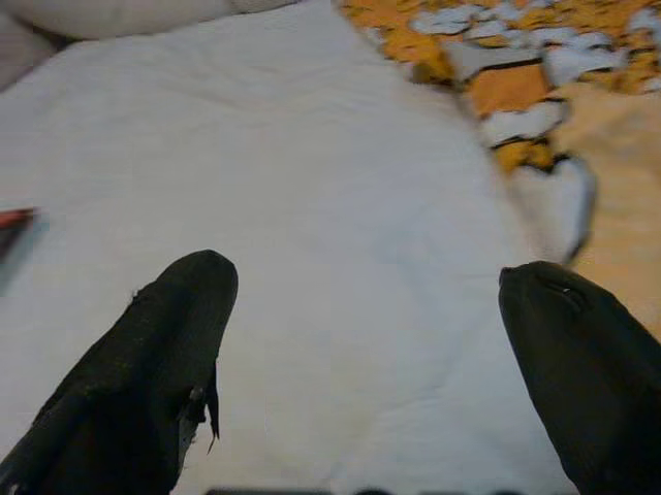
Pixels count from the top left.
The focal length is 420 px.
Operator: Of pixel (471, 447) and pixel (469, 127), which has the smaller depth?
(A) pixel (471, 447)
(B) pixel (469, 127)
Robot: (A)
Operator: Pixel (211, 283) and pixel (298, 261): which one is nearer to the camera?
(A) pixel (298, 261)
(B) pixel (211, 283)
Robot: (B)
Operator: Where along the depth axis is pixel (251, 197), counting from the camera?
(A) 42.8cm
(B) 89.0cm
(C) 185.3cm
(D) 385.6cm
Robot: (A)
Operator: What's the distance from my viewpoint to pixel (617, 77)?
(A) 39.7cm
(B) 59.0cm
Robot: (A)
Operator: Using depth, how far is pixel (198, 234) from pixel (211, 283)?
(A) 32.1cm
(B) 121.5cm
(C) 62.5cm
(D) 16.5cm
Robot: (A)
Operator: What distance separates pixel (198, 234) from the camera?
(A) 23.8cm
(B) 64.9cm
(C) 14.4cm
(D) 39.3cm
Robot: (D)
